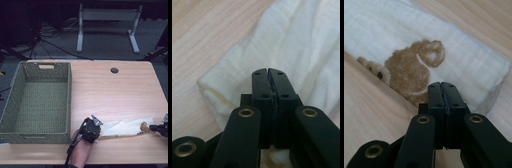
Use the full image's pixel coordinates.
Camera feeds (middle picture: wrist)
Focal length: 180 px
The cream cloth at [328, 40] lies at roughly 12 cm from the camera.
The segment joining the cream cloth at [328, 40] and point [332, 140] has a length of 8 cm.
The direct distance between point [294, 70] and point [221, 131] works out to 6 cm.
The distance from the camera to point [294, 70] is 11 cm.
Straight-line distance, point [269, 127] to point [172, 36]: 9 cm.
